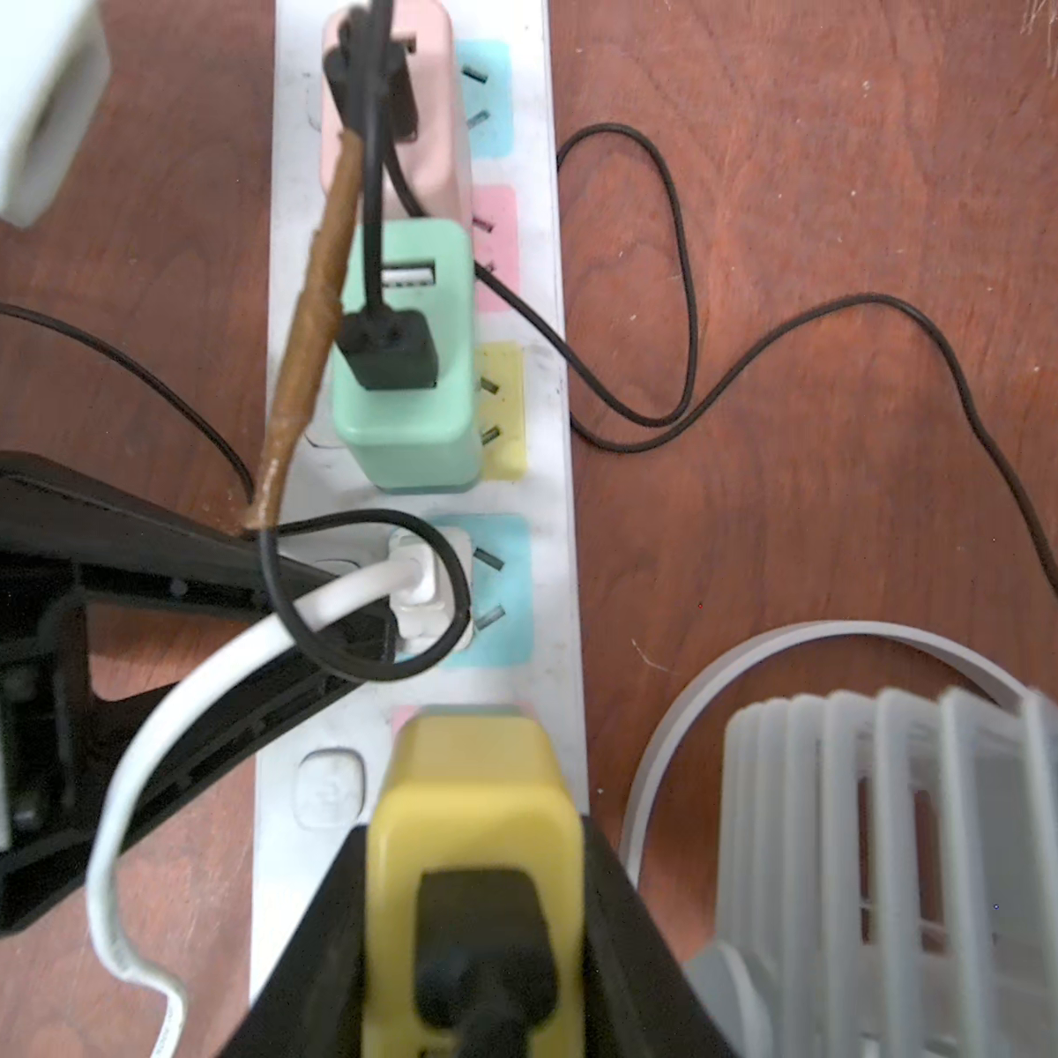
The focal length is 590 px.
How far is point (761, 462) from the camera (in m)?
0.176
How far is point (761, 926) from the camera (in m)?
0.086
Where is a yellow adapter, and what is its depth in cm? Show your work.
Location: (473, 839)
Endpoints: (365, 885), (584, 885)
Apparent size = 584 - 365 = 219 px
True size ≈ 2.6 cm
Depth = focal length · true size / apparent size = 590 · 2.6 / 219 = 7.0 cm
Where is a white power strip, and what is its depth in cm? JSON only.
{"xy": [519, 666], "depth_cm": 13.9}
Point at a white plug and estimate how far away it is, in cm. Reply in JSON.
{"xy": [420, 604], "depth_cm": 12.3}
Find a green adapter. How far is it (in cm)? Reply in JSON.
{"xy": [408, 431], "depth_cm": 10.0}
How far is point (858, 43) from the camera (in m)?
0.198
